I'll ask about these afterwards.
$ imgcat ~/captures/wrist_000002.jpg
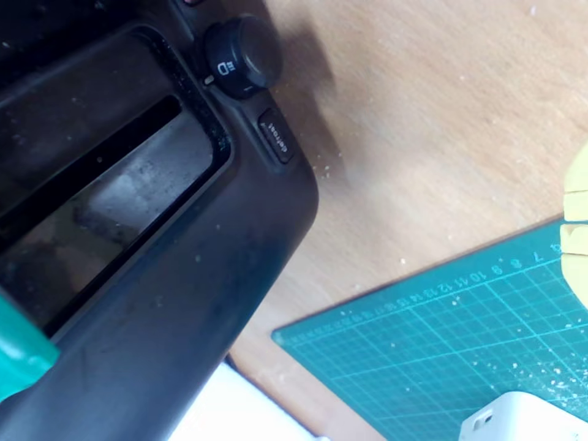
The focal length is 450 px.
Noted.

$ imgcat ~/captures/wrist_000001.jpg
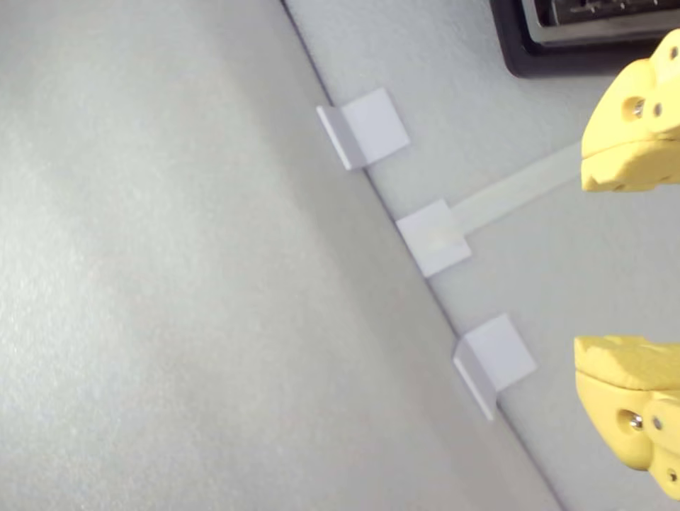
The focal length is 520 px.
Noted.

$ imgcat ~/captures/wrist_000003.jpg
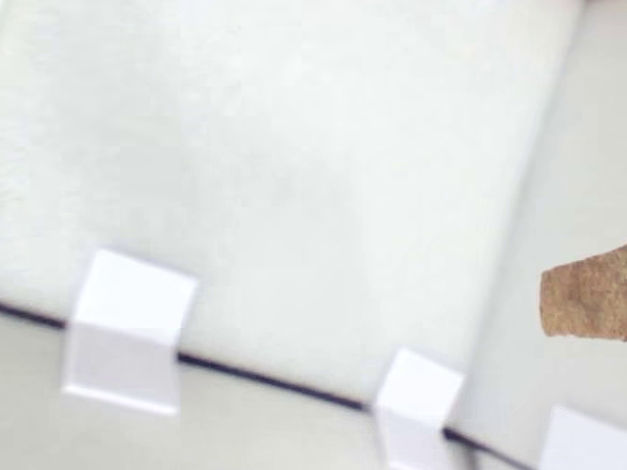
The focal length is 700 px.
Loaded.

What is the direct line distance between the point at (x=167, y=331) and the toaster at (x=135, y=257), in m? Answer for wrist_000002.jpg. 0.033
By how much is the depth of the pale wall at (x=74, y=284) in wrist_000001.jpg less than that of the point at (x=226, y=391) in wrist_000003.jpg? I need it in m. 0.155
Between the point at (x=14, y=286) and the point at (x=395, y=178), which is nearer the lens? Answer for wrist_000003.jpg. point at (x=14, y=286)
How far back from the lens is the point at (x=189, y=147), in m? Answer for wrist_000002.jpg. 0.212
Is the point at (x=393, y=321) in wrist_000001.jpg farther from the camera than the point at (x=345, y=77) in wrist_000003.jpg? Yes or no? No.
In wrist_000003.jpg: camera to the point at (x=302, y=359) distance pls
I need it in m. 0.549
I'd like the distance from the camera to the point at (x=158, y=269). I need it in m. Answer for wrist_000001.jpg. 0.345
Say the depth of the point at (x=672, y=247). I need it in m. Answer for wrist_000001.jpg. 0.662
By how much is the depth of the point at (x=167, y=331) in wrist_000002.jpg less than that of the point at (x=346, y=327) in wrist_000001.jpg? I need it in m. 0.243
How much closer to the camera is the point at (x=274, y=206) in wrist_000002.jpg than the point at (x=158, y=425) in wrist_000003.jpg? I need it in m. 0.170
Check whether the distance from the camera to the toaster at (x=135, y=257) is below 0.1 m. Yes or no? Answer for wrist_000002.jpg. No.
